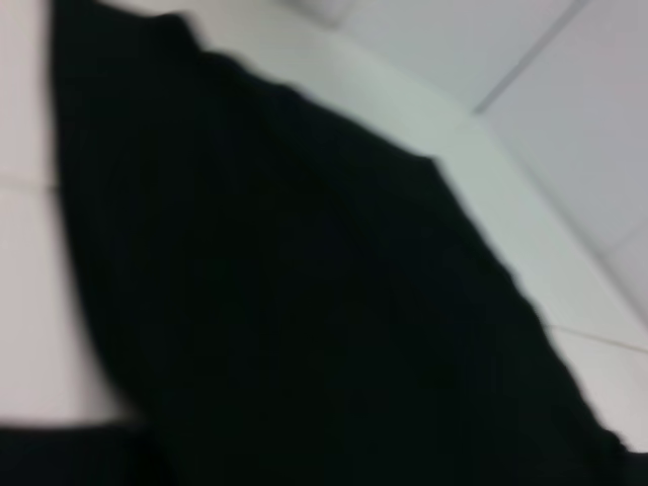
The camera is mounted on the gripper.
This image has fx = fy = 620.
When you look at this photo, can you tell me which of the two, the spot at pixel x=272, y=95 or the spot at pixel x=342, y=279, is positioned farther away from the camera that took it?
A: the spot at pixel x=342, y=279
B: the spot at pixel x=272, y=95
B

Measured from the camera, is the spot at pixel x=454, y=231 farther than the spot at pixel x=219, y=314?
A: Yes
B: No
A

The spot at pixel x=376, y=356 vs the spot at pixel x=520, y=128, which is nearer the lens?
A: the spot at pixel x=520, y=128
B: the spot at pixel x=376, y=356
B

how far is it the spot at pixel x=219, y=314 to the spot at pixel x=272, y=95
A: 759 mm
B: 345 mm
B

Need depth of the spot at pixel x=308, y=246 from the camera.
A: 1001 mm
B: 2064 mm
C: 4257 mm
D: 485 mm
D

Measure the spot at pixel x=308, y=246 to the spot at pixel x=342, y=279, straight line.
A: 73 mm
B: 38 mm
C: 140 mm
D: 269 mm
B

